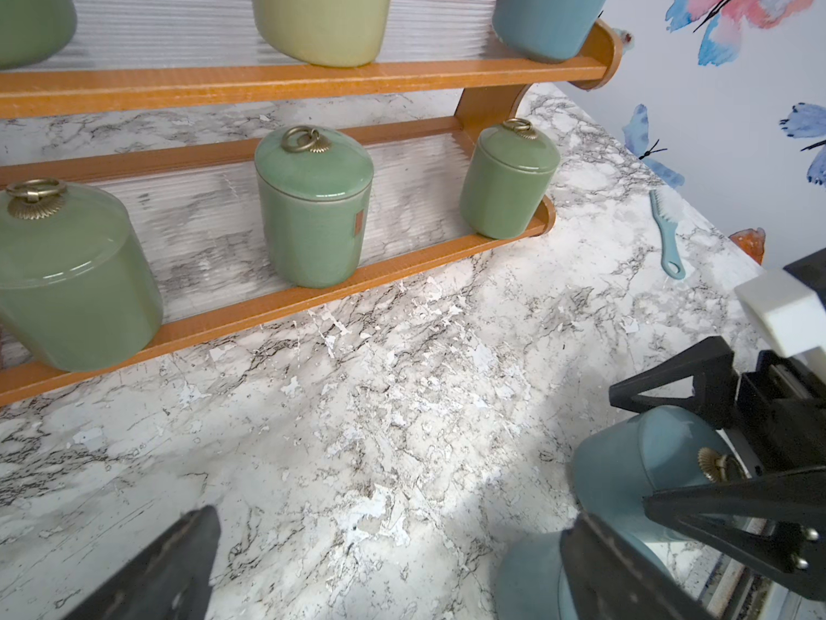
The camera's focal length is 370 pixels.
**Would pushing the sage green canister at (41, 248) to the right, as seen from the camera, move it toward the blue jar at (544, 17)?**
yes

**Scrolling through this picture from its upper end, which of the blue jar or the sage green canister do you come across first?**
the blue jar

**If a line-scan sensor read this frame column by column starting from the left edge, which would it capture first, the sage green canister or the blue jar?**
the sage green canister

